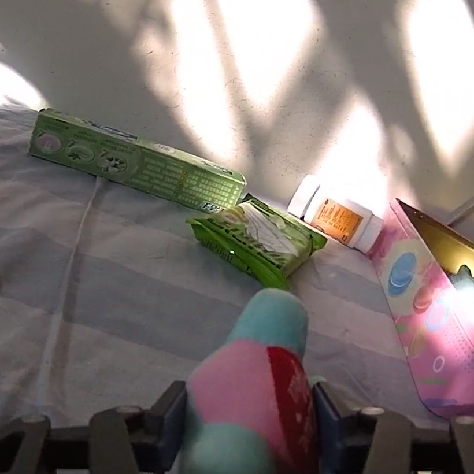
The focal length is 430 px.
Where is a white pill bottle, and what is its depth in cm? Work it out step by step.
Pixel: (325, 208)
Edge pixels: (296, 191), (376, 237)
Span in pixels = √((376 − 296)² + (237 − 191)²) = 92 px
Real span ≈ 10.4 cm
Depth = focal length × real span ÷ span in pixels = 430 × 10.4 ÷ 92 = 48.6 cm
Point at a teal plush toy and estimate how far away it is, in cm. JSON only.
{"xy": [248, 456], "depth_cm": 9.9}
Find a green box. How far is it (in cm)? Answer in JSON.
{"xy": [110, 153], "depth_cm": 34.7}
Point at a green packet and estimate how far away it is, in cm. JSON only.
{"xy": [264, 242], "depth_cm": 33.6}
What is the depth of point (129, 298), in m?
0.255
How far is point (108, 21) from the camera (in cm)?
36.9
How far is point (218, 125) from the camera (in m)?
0.457
